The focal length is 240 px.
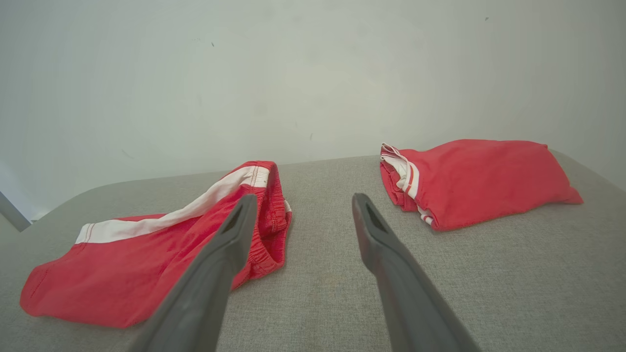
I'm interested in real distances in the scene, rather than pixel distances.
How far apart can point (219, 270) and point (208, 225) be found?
0.189 m

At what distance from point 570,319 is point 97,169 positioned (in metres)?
1.033

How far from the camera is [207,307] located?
61mm

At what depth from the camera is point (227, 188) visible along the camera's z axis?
0.264m

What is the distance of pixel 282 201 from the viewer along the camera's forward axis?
0.886 ft

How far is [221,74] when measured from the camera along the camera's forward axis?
1.776 ft

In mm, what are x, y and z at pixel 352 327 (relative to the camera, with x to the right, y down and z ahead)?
(31, 119, 188)

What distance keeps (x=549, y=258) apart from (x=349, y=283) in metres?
0.180

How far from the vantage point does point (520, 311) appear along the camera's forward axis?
6.95 inches

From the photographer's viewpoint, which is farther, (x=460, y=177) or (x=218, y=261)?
(x=460, y=177)

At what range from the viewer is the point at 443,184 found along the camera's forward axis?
27.4 cm

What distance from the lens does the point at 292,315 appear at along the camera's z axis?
0.204m

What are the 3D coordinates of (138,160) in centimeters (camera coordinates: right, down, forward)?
(-50.5, -4.5, 68.7)

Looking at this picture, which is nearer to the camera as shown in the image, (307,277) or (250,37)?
(307,277)

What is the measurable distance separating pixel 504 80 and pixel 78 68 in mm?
993

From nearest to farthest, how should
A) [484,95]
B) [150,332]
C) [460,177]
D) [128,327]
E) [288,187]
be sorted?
[150,332]
[128,327]
[460,177]
[288,187]
[484,95]

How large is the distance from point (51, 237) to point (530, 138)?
0.934 metres

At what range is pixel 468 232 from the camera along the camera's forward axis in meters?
0.244

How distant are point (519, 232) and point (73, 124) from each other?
1.009 metres

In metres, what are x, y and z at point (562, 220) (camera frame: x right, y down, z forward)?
(0.259, 0.046, 0.239)

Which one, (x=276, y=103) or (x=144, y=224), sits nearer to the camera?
(x=144, y=224)

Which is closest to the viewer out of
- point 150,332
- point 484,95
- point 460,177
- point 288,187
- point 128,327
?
point 150,332

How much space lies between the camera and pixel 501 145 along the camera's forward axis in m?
0.322
